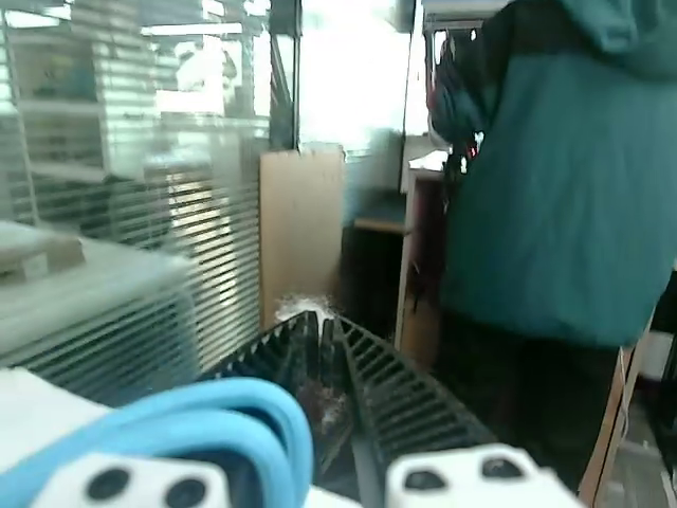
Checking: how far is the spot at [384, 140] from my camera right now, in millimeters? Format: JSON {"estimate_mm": 1868}
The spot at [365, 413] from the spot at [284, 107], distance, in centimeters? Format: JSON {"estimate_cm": 118.3}
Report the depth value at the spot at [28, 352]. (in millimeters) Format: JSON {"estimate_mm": 732}
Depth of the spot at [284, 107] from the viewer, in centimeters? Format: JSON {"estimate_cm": 119.7}
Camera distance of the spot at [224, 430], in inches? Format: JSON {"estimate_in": 3.3}
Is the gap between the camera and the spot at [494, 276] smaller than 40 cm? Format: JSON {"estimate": false}
